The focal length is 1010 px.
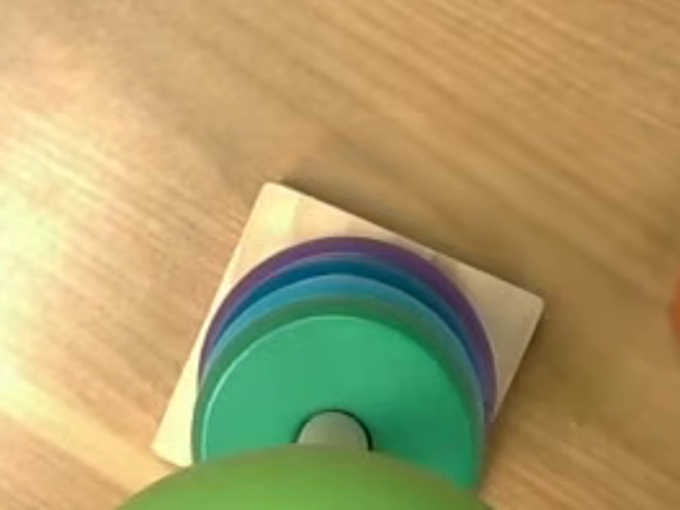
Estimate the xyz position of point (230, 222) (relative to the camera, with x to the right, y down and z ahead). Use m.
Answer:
(-0.033, -0.010, 0.295)

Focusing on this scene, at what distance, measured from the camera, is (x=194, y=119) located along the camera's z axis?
0.294m

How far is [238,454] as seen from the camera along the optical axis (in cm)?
8.9

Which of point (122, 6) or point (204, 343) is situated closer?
point (204, 343)

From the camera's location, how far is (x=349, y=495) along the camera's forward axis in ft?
0.264

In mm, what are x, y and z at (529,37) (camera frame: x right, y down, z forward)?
(54, -63, 290)

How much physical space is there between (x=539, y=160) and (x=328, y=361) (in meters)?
0.121

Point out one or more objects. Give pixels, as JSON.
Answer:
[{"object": "peg", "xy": [333, 431]}, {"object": "dark green ring", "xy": [354, 367]}]

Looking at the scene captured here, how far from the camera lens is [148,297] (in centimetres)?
29.7

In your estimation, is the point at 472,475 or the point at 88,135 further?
the point at 88,135

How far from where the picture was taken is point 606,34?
0.951ft

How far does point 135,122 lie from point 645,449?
0.583 feet

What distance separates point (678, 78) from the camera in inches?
11.42

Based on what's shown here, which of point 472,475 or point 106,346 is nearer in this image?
point 472,475

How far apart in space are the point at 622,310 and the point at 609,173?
40mm

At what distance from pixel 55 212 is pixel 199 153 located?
0.047 meters

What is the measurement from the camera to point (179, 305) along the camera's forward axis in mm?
297

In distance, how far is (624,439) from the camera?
0.295 meters
